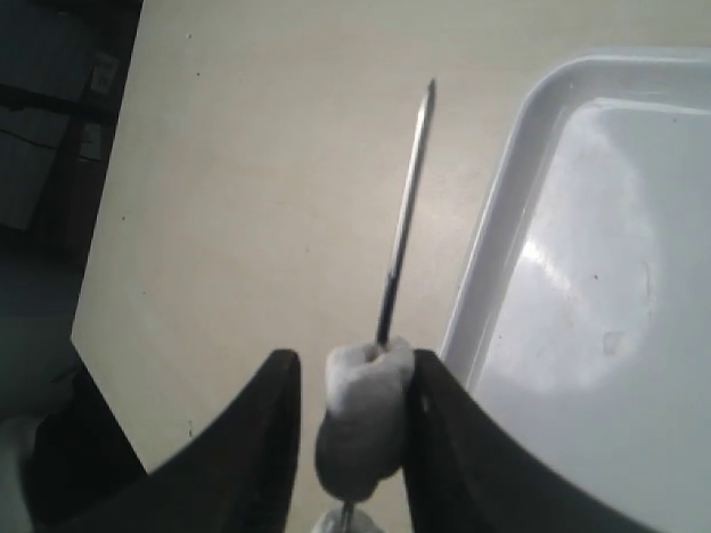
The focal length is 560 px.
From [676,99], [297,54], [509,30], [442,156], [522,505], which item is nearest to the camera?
[522,505]

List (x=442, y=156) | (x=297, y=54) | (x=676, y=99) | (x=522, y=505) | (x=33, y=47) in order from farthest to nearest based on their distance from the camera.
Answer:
1. (x=33, y=47)
2. (x=297, y=54)
3. (x=442, y=156)
4. (x=676, y=99)
5. (x=522, y=505)

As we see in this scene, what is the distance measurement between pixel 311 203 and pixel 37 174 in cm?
135.1

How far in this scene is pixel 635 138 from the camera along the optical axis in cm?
20.2

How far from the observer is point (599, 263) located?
8.19 inches

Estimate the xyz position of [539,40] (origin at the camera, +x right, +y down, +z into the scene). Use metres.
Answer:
(0.079, -0.097, 0.238)

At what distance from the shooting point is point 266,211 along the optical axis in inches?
15.85

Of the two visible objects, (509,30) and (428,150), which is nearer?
(509,30)

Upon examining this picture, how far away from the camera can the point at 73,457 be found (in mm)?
974

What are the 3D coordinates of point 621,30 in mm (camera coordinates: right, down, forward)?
(100, -89, 210)

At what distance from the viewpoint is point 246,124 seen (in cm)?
44.0

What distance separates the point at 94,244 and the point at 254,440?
2.404 feet

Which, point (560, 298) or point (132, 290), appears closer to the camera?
point (560, 298)

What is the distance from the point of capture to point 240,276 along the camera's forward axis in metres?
0.42

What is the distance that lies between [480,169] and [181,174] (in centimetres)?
35.6

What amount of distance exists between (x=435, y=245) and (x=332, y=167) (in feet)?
0.34

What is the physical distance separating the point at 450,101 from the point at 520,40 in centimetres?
4.3

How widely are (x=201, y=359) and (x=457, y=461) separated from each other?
1.325 ft

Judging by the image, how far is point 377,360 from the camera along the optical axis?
108 mm

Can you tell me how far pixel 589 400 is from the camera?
8.15 inches

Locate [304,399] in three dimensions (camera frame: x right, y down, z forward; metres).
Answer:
(-0.030, 0.080, 0.343)

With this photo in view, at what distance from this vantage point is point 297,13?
39.6 cm

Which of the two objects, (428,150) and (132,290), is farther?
(132,290)
